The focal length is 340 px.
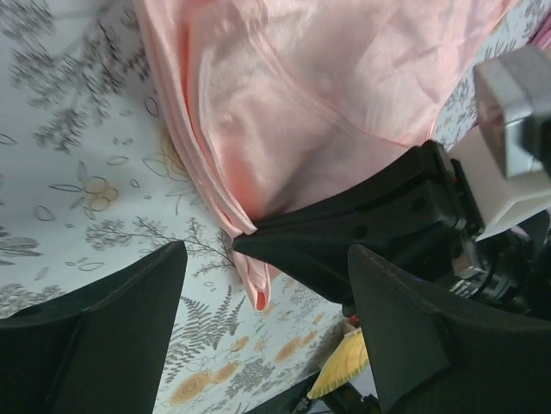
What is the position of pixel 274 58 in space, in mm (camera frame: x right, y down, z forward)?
(3, -75, 166)

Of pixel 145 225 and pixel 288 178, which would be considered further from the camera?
pixel 288 178

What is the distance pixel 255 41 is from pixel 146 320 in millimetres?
125

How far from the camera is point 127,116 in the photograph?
0.14m

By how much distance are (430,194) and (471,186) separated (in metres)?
0.03

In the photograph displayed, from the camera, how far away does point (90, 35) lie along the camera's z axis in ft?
0.38

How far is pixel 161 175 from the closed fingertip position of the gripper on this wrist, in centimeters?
6.4

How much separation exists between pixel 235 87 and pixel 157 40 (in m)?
0.04

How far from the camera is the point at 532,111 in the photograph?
12.1 centimetres

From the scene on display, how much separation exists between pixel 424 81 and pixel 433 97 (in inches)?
1.20

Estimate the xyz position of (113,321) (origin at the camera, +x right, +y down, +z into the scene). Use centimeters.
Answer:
(-3.8, 2.7, 8.2)

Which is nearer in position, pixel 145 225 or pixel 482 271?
pixel 482 271

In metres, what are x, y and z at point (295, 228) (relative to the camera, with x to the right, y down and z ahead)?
(0.016, 0.011, 0.198)

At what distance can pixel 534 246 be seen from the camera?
190 mm

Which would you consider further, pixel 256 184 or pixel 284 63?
pixel 256 184

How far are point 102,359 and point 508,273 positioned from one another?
0.670 feet

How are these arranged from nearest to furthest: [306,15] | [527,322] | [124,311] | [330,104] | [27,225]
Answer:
[527,322]
[124,311]
[27,225]
[306,15]
[330,104]

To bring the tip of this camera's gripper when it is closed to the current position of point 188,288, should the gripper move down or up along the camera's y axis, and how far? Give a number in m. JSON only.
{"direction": "down", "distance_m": 0.034}

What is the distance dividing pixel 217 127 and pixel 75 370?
0.12 m

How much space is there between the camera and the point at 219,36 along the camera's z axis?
137 millimetres

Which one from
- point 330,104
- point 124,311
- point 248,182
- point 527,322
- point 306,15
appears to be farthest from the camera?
point 330,104

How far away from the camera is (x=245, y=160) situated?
18.6 cm

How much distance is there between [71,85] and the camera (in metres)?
0.12

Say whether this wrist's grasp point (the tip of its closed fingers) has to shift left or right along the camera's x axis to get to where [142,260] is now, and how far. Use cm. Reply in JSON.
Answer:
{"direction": "left", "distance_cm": 4.3}

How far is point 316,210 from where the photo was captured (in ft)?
0.66

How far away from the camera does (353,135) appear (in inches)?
9.61

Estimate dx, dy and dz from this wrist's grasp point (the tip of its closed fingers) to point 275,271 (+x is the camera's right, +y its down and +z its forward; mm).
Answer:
(6, 27, 101)
